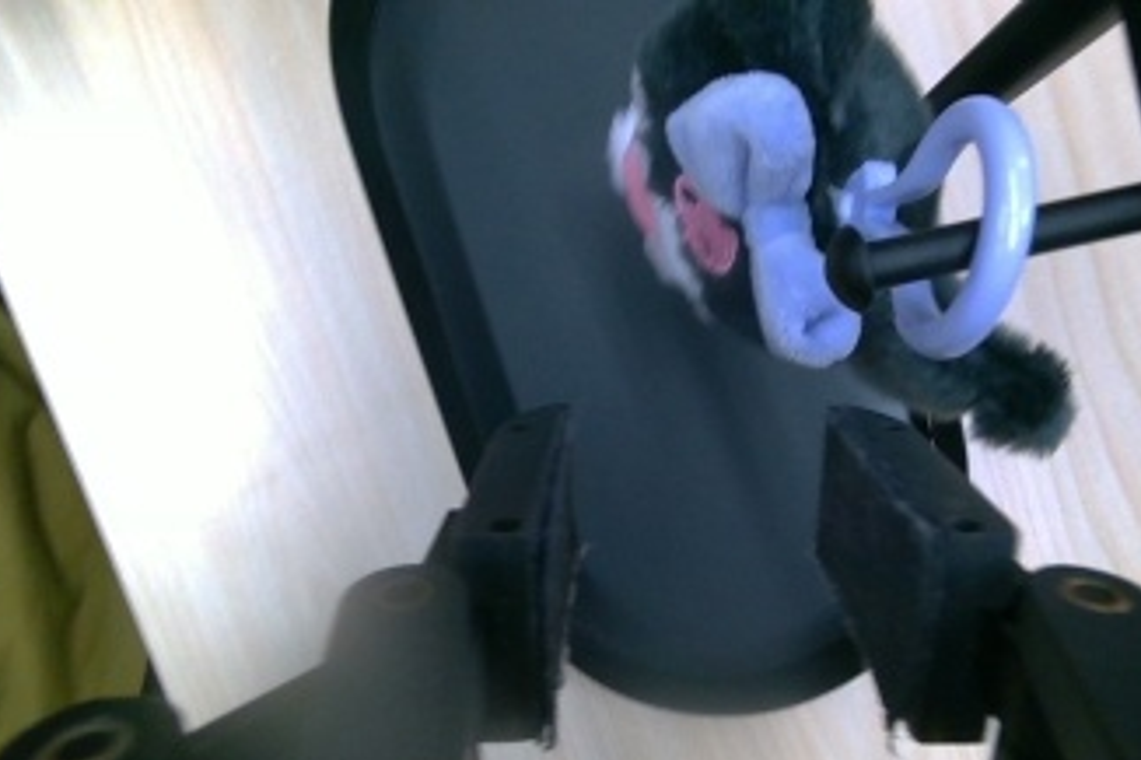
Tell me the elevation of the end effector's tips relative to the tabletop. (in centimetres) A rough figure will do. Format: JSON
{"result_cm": 16}

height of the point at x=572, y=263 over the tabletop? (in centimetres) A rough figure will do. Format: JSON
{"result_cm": 0}

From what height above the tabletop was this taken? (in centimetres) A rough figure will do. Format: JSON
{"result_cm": 27}

